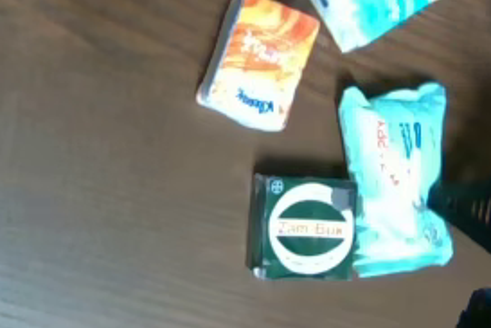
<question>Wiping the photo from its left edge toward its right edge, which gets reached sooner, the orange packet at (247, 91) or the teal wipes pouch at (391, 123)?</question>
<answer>the orange packet</answer>
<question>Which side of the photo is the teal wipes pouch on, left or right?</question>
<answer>right</answer>
